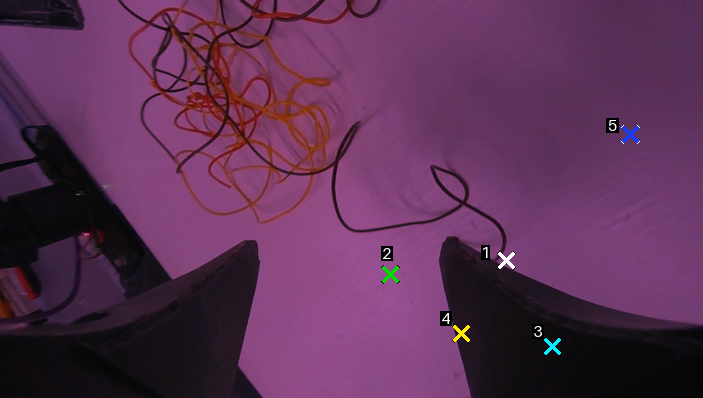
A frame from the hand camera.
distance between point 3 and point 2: 175 mm
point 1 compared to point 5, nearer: point 5
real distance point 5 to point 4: 114 mm
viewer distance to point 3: 67 mm
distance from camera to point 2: 240 mm
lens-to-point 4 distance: 123 mm
